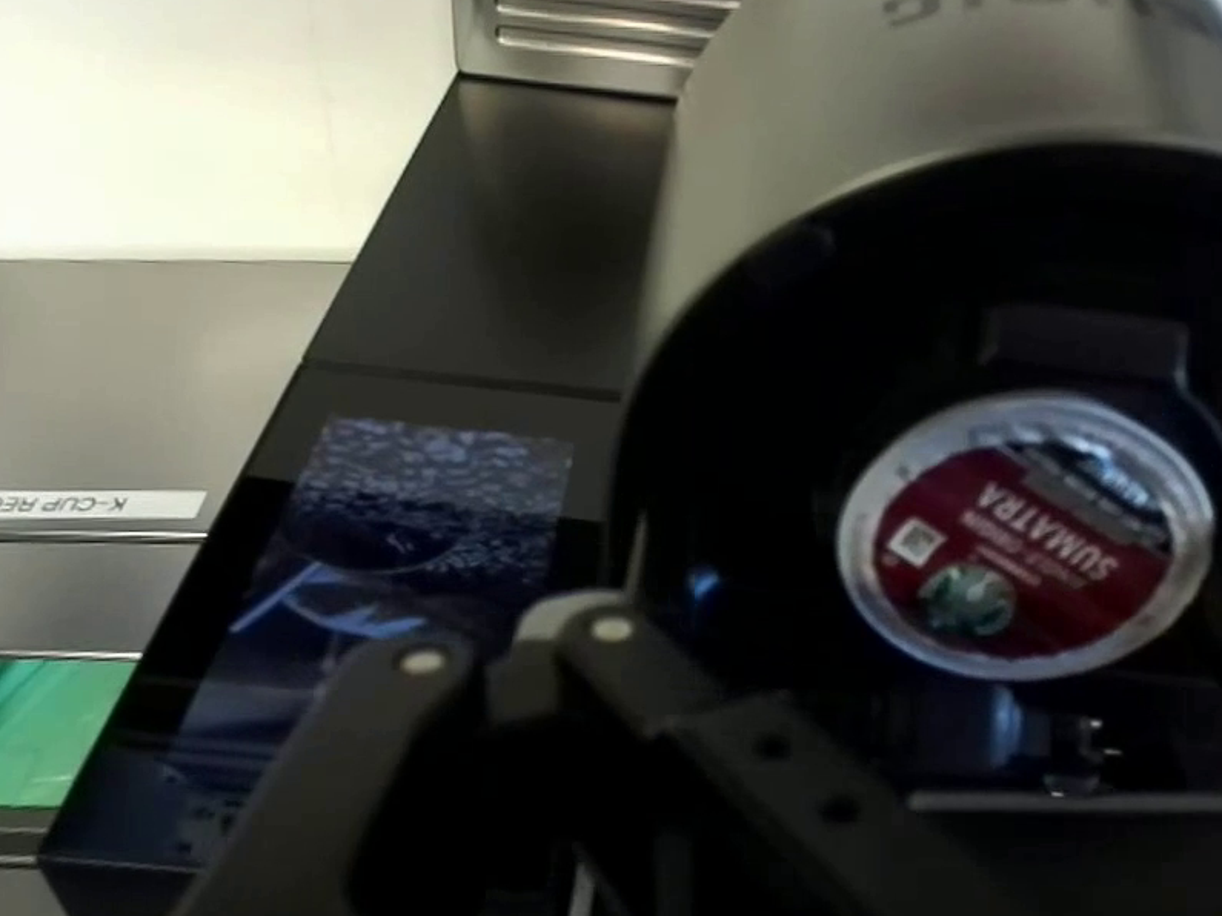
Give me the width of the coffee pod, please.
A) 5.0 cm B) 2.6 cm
A) 5.0 cm
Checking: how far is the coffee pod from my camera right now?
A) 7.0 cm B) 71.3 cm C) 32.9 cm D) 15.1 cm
D) 15.1 cm
